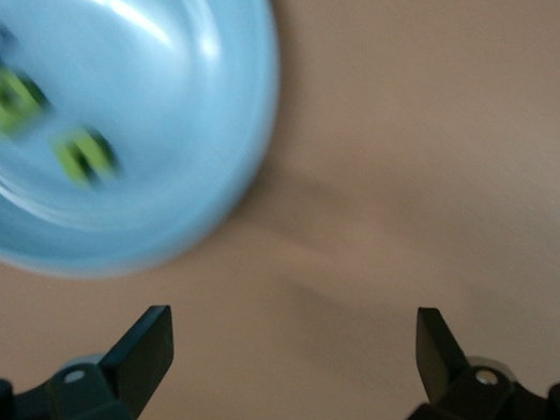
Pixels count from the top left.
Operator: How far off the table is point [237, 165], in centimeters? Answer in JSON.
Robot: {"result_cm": 2.0}
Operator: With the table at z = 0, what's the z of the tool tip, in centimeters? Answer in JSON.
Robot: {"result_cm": 5.8}
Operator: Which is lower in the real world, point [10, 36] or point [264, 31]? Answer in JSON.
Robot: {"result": "point [10, 36]"}
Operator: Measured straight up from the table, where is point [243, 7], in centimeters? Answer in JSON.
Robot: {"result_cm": 1.7}
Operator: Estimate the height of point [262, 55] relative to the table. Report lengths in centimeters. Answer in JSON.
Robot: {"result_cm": 2.1}
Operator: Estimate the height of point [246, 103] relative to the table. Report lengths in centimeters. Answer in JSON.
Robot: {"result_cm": 1.6}
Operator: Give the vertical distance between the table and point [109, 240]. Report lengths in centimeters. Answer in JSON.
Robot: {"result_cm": 1.7}
